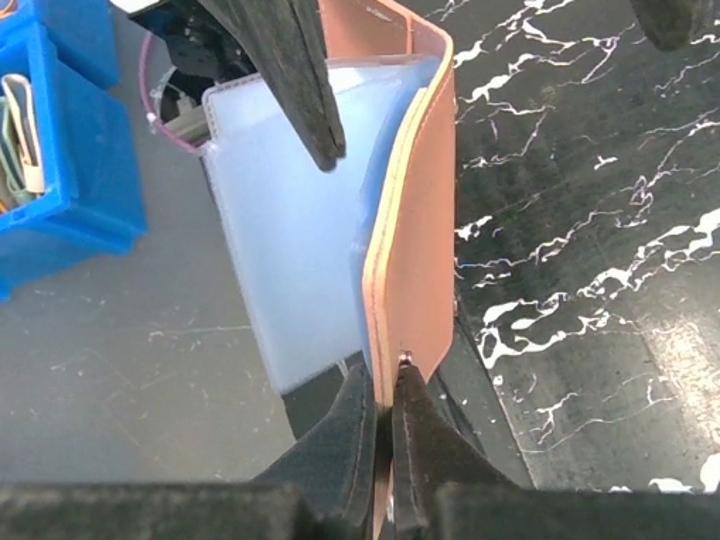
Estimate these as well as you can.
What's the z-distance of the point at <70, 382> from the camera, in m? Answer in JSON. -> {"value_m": 0.539}
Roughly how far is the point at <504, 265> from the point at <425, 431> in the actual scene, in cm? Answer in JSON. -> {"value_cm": 35.0}
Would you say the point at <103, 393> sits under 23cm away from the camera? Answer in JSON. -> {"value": false}
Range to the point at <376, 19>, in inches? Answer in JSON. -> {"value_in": 6.7}
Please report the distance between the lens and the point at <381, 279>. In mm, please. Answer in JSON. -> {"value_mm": 101}
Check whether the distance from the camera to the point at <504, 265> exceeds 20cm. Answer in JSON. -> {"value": true}
